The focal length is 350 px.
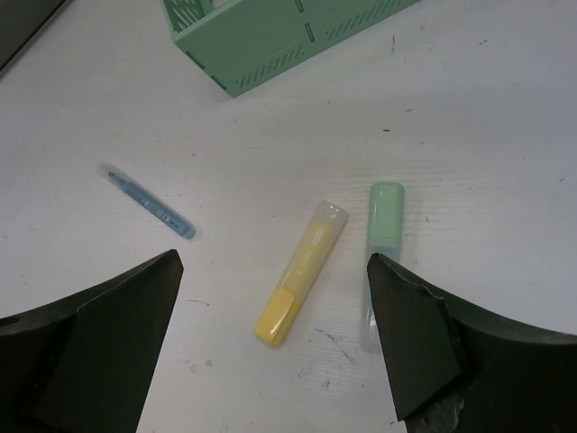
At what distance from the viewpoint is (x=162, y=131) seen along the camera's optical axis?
1.068 ft

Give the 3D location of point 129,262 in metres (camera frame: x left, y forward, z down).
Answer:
(0.147, 0.324, 0.038)

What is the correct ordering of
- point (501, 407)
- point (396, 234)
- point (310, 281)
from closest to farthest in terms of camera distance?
point (501, 407) → point (396, 234) → point (310, 281)

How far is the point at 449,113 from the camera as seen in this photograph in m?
0.26

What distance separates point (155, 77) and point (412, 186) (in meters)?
0.26

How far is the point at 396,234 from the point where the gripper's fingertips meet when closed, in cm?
12.4

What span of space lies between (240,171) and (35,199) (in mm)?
232

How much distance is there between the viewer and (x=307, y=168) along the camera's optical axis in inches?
11.14

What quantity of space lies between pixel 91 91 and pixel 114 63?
0.04m

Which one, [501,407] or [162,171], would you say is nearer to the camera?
[501,407]

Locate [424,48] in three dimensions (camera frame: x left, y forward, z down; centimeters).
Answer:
(-10.2, 26.5, -13.1)

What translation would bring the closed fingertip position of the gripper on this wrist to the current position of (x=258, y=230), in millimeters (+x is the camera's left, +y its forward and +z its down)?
(19, 141, -9)

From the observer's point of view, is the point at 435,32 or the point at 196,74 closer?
the point at 435,32

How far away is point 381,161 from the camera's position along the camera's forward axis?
26.7cm

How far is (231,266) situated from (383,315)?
0.609 feet

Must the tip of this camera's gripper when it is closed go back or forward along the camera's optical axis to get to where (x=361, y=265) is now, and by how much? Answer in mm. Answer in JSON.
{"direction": "forward", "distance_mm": 115}

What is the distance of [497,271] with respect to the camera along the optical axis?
0.24 metres

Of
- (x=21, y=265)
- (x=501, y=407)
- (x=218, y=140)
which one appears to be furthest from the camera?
(x=21, y=265)

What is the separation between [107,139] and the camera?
343 mm

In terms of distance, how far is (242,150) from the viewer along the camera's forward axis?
0.30m

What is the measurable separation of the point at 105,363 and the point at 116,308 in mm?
14

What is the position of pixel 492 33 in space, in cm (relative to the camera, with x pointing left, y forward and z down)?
(-14.7, 25.2, -13.6)

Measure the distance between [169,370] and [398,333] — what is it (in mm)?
252

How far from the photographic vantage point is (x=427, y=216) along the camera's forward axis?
25.4cm

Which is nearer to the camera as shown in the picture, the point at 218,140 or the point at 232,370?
the point at 232,370

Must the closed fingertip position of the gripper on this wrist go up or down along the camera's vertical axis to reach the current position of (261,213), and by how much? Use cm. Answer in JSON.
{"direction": "up", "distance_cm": 2.3}

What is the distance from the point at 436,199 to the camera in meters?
0.25
